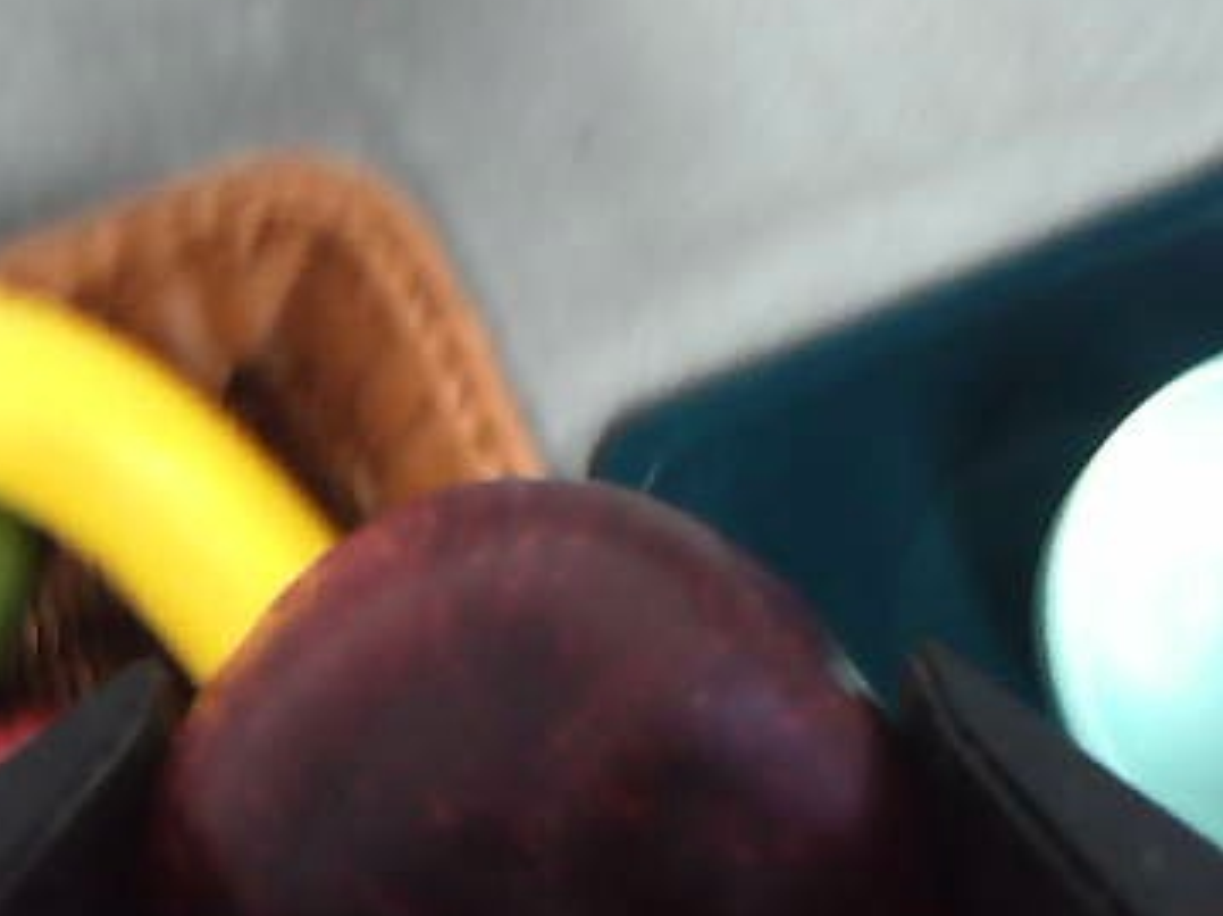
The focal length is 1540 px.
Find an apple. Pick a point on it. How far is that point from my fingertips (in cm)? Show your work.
Where the fingertips would meet: at (556, 700), depth ≈ 12.3 cm
Apple: at (536, 839), depth ≈ 9.1 cm
Ahead = object depth − fingertip depth = 9.1 − 12.3 = -3.2 cm
Right of the fingertips ≈ -0.1 cm
Down from the fingertips ≈ 0.0 cm
Straight-line distance = √(ahead² + right² + down²) = √((-3.2)² + (-0.1)² + 0.0²) = 3.2 cm
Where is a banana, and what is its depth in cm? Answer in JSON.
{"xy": [28, 403], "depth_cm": 30.6}
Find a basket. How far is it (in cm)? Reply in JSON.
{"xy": [287, 277], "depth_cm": 34.2}
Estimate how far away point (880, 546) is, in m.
0.38
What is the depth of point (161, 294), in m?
0.34
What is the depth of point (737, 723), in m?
0.10
